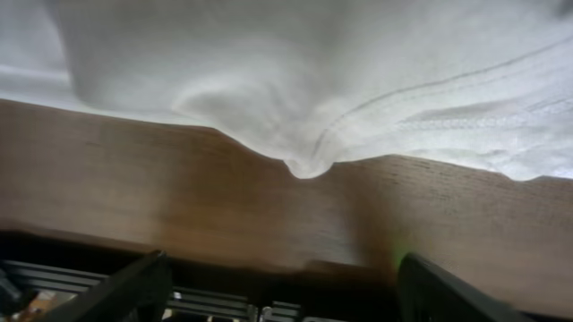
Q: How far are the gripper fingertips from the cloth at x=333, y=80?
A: Roughly 7.9 cm.
